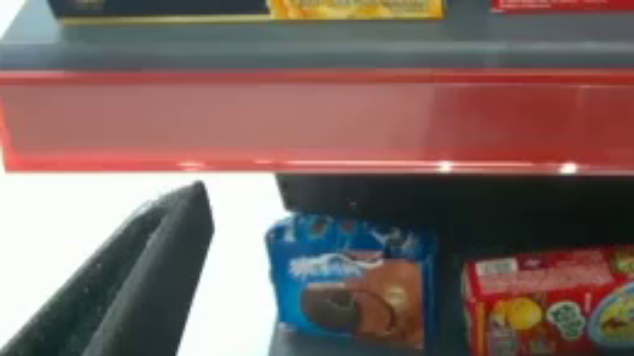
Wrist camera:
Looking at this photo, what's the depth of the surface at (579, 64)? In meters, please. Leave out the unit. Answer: 0.298
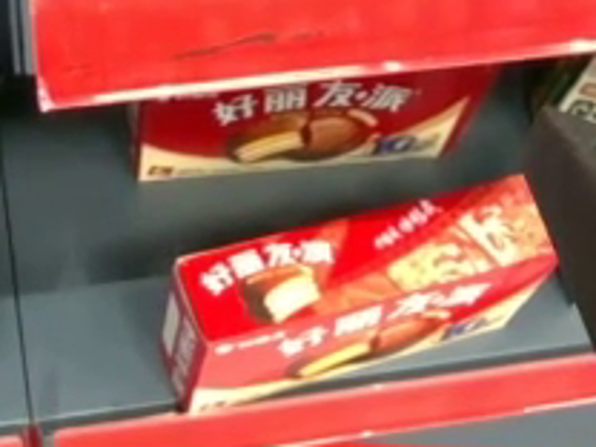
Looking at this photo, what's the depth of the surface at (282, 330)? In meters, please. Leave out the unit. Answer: 0.559
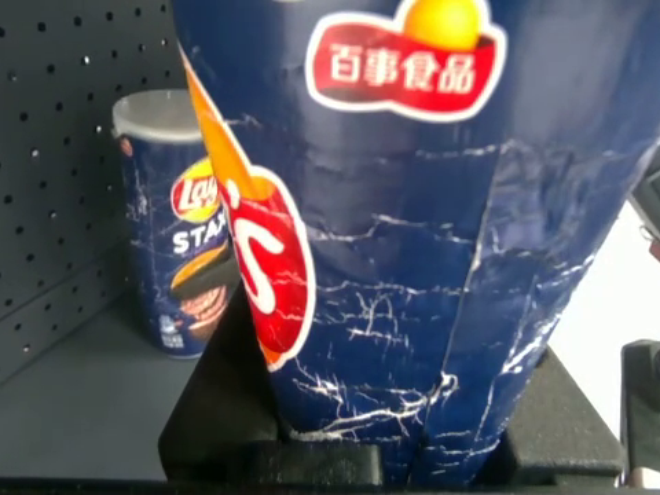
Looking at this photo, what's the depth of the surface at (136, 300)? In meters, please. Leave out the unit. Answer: 0.425
